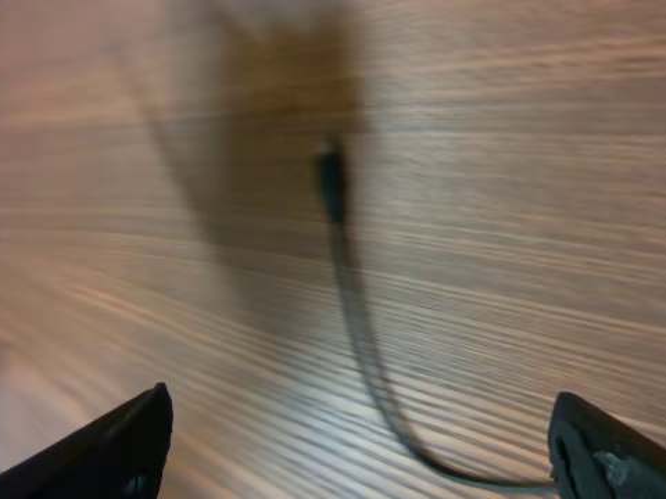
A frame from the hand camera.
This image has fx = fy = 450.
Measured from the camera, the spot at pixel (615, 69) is 0.148 meters away.
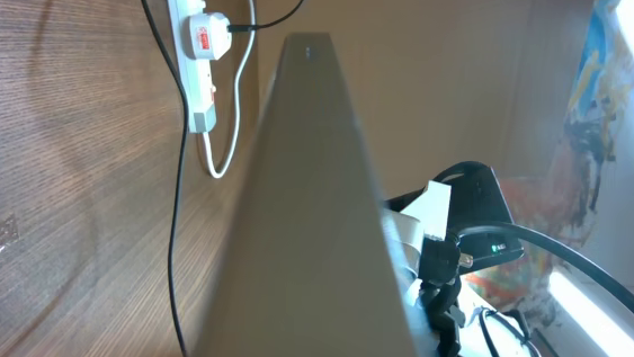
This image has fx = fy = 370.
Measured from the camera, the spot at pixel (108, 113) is 0.299 meters away.
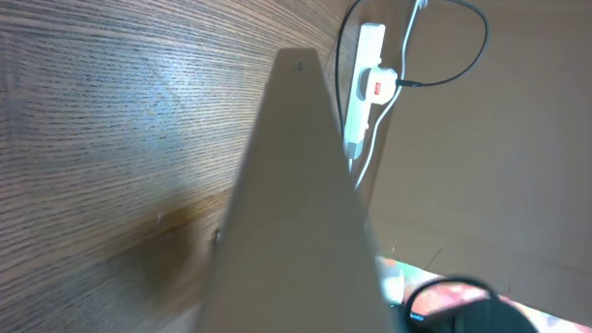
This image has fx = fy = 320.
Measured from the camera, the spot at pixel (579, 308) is 0.797 meters away.
